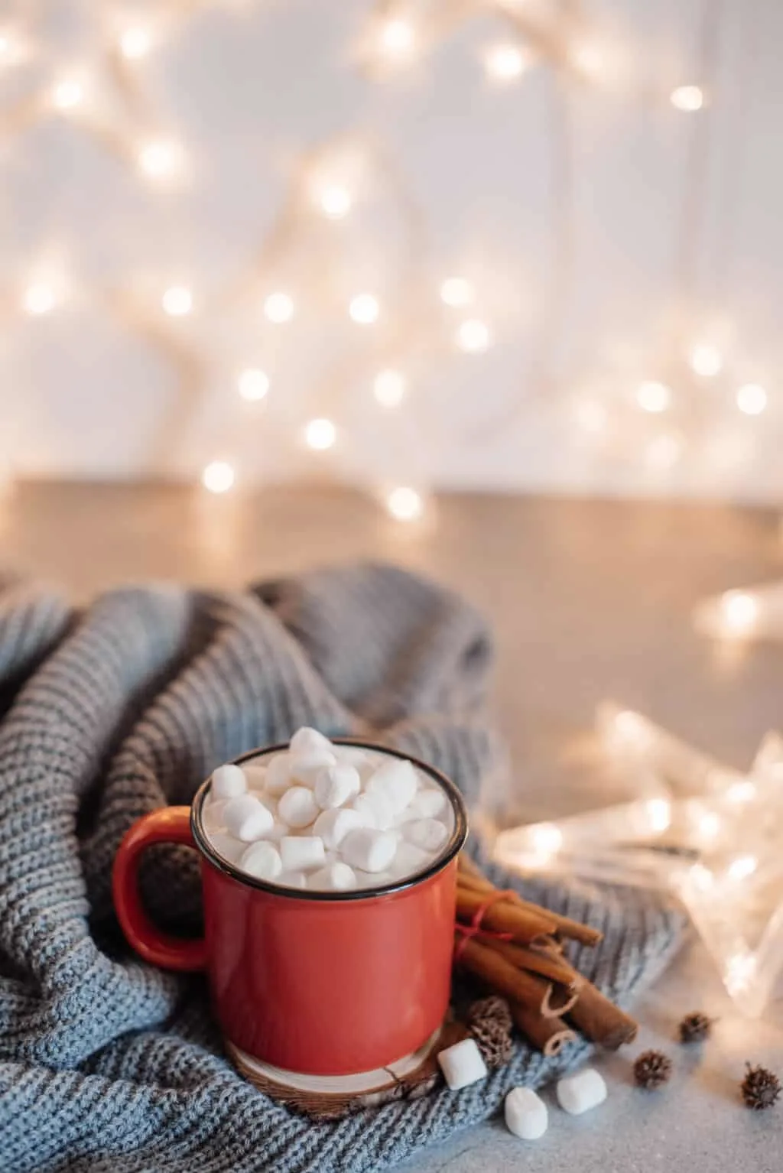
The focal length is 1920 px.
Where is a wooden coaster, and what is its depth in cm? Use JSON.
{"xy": [349, 1087], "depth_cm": 63.6}
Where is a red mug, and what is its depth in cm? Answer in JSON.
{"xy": [307, 949], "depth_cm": 61.2}
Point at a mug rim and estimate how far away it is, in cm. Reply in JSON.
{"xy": [354, 891], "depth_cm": 60.0}
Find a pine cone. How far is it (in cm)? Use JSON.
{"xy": [492, 1030], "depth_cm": 65.6}
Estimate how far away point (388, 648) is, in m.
0.89
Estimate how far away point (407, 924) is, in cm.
61.7
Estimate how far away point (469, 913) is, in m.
0.69
